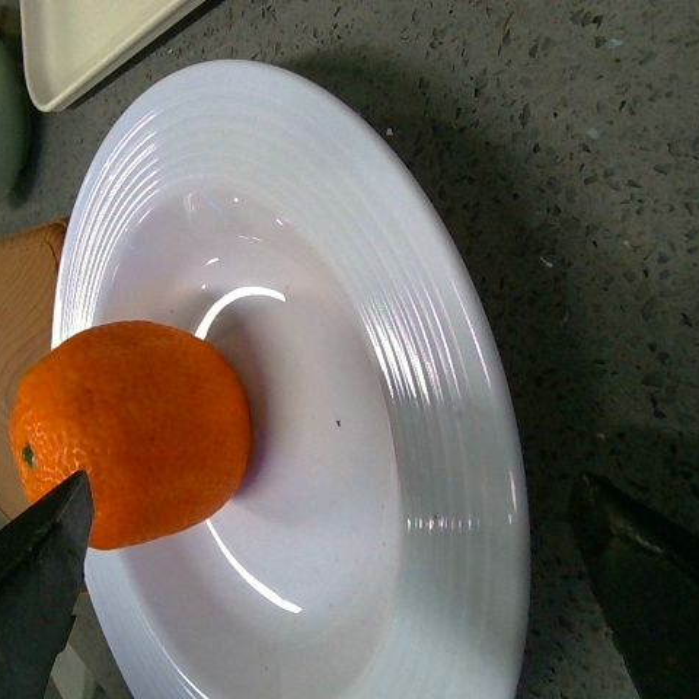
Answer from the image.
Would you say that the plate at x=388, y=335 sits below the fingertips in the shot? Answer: No.
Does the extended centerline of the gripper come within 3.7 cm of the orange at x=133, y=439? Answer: No.
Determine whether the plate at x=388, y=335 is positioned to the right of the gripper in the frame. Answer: Yes.
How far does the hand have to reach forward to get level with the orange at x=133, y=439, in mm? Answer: 49
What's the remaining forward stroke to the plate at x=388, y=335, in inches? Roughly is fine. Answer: 1
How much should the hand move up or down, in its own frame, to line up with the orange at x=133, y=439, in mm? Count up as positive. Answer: -29
